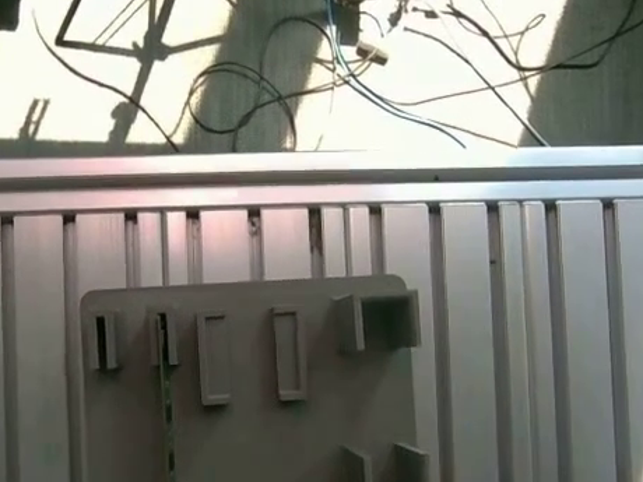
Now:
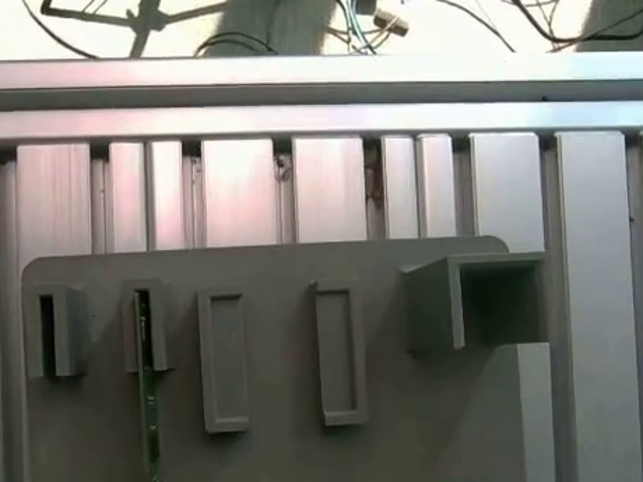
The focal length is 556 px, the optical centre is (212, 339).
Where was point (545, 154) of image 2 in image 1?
[434, 216]
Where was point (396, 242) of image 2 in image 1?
[328, 279]
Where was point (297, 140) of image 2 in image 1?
[263, 210]
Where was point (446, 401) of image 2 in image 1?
[362, 385]
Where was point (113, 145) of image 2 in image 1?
[140, 214]
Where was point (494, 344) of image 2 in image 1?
[395, 346]
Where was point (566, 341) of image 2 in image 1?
[446, 343]
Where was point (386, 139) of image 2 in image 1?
[324, 208]
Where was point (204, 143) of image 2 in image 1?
[201, 212]
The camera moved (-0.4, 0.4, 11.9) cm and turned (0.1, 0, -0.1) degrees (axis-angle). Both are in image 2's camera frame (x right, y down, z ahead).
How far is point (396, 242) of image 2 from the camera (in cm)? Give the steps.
In image 1: (328, 279)
Lens distortion: small
Corrected for the turn = (328, 279) rotated by (-0.1, 0, 0.1) degrees = (328, 280)
Disparity in x = 328 - 396 = -68 px
Pixels from centre = 328 - 212 = 116 px
Depth = (focal length · move right - pixels from centre · move ahead) / disparity = (556 · (-0.4) - 116 · 11.9) / (-68) = (-222.4 - 1380.4) / (-68) = -1602.8 / (-68) = 23.6 cm
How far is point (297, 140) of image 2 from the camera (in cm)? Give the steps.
In image 1: (263, 210)
Lens distortion: small
Corrected for the turn = (263, 210) rotated by (-0.1, 0, 0.1) degrees = (263, 211)
Disparity in y = 211 - 140 = 71 px
Pixels from centre = 211 - 339 = -128 px
Depth = (focal length · move down - pixels from centre · move ahead) / disparity = (556 · 0.4 - (-128) · 11.9) / 71 = (222.4 - (-1523.2)) / 71 = 1745.6 / 71 = 24.6 cm
